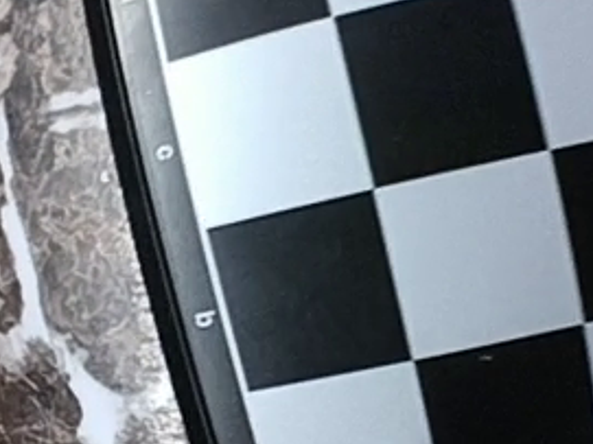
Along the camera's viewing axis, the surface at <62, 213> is 16.1 cm out.
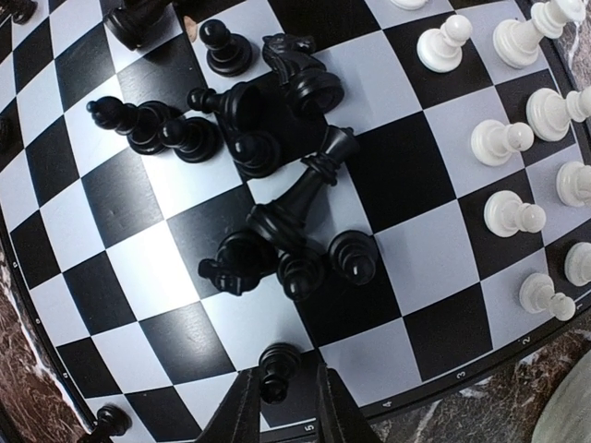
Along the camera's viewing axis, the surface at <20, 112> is 11.2 cm out.
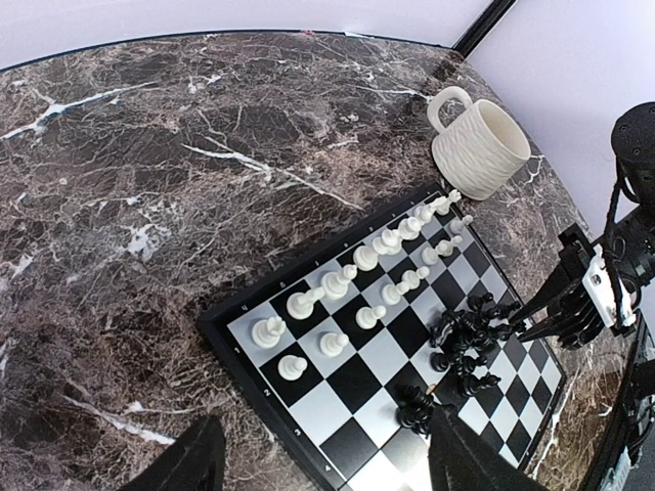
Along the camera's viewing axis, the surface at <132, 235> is 22.5 cm out.
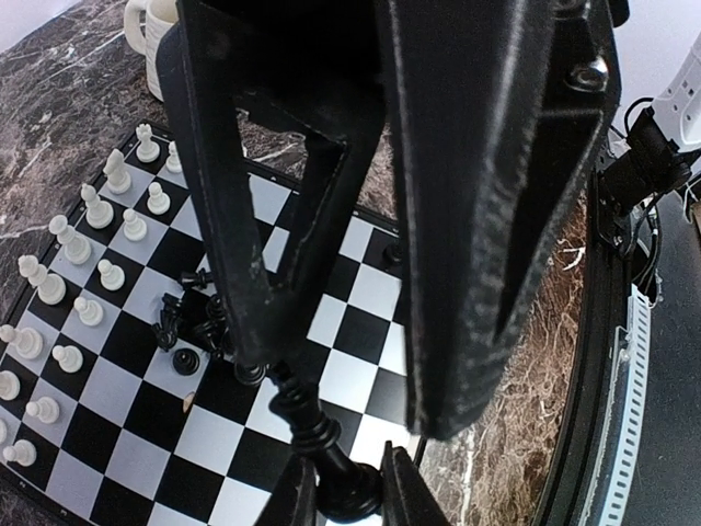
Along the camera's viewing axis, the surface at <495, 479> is 23.0 cm out.
